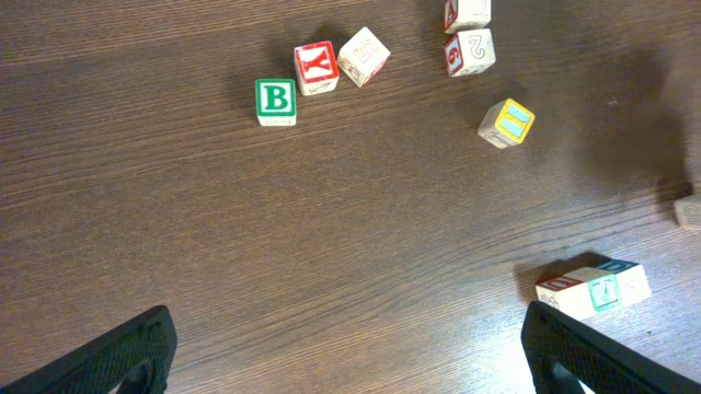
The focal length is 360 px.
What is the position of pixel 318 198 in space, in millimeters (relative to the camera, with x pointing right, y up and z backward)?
(-29, -1, -308)

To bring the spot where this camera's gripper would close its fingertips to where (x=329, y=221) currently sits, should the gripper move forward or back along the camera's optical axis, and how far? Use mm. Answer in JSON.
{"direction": "forward", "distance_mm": 214}

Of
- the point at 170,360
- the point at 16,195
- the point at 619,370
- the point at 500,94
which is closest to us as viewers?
the point at 619,370

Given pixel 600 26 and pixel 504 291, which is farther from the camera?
pixel 600 26

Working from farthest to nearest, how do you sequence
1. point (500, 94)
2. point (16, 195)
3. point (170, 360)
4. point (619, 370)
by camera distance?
point (500, 94) → point (16, 195) → point (170, 360) → point (619, 370)

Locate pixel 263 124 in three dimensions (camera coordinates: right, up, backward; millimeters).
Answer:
(-74, 62, -298)

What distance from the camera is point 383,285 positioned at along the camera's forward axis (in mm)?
315

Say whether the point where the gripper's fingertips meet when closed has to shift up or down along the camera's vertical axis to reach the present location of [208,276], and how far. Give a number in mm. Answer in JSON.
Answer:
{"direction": "down", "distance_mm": 31}

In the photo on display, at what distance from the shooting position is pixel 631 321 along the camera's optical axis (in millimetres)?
354

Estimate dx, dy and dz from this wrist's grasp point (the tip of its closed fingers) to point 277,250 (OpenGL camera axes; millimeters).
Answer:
(-62, -11, -206)

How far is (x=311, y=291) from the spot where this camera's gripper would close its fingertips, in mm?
217

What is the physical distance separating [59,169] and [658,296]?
1.852 ft

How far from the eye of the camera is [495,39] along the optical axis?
0.340 metres

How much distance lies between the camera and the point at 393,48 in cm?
32.4

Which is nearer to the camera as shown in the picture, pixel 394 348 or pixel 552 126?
pixel 394 348

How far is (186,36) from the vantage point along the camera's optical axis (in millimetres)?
296

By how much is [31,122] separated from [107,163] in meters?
0.064

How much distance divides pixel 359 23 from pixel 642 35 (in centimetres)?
30.1

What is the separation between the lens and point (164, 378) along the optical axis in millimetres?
92

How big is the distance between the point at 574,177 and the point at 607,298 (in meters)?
0.115

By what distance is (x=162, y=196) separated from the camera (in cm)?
28.8

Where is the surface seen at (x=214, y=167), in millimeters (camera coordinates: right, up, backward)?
(-115, 25, -296)

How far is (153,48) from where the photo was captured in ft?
0.956

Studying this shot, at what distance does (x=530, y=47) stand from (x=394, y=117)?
0.518ft

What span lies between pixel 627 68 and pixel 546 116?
0.110 metres

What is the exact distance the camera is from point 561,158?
1.139 feet
